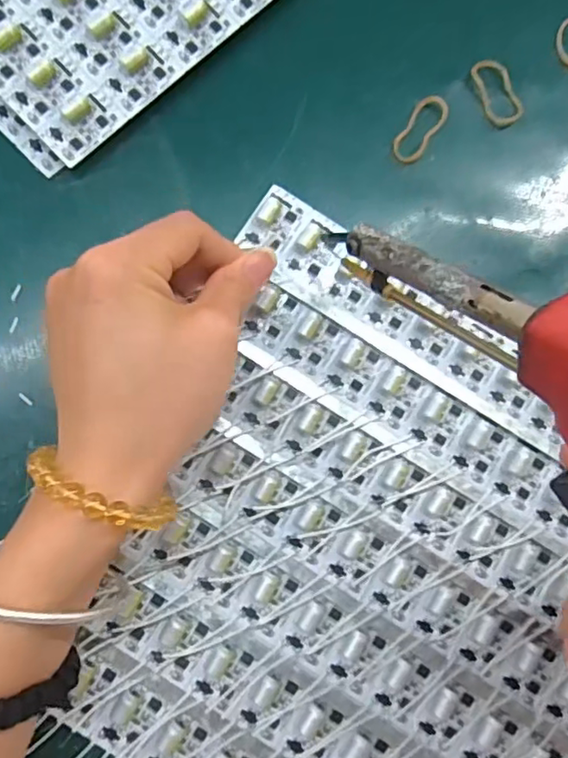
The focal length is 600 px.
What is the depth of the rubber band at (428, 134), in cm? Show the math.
Opposite edges: (441, 97), (398, 162)
Physical size ≈ 3.8 cm
Size in pixels = √((441 - 398)² + (162 - 97)²) = 78 px
Depth = focal length × physical size / size in pixels = 600 × 3.8 / 78 = 29.2 cm
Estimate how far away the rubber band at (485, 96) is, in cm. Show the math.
Opposite edges: (482, 60), (510, 126)
Physical size ≈ 3.6 cm
Size in pixels = √((510 - 482)² + (126 - 60)²) = 72 px
Depth = focal length × physical size / size in pixels = 600 × 3.6 / 72 = 30.0 cm
